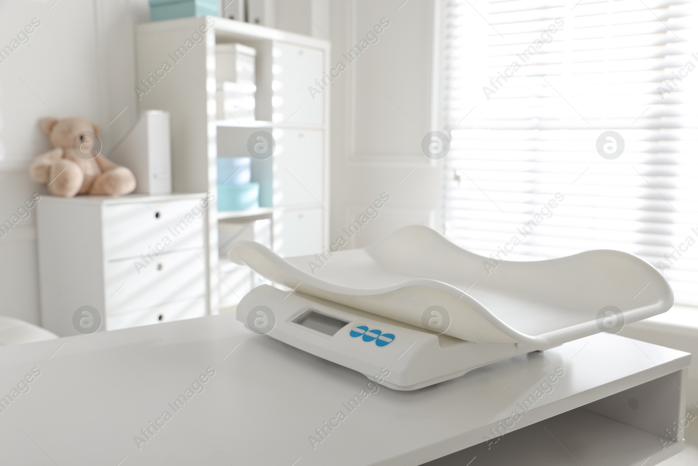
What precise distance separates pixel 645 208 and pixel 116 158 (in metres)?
2.28

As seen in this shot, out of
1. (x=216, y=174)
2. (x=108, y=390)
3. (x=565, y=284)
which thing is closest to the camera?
(x=108, y=390)

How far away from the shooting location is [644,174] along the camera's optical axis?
2.45 m

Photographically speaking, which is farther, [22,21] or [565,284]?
[22,21]

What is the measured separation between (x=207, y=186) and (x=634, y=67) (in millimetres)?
1889

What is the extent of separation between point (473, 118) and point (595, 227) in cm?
83

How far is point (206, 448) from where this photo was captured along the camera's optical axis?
2.11 feet

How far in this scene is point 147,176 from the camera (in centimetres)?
239

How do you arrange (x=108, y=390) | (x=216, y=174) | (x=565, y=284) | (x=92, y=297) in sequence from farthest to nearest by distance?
(x=216, y=174) → (x=92, y=297) → (x=565, y=284) → (x=108, y=390)

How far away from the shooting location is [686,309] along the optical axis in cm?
234

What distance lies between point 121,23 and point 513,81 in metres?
1.85

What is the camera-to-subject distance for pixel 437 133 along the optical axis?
311 cm

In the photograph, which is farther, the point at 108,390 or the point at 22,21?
the point at 22,21

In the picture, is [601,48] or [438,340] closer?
[438,340]

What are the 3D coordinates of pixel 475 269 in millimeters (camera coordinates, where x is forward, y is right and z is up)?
(1161, 253, -73)

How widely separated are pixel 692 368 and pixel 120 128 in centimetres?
257

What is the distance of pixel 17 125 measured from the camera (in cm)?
228

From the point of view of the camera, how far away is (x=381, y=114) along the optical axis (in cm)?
328

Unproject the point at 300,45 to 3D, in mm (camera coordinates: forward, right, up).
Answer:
(2861, -238, 926)

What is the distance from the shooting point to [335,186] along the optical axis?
138 inches

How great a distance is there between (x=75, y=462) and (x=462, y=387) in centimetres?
50

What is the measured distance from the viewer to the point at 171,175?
8.48 feet

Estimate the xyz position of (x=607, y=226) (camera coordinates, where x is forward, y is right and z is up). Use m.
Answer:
(2.55, 1.14, 0.03)
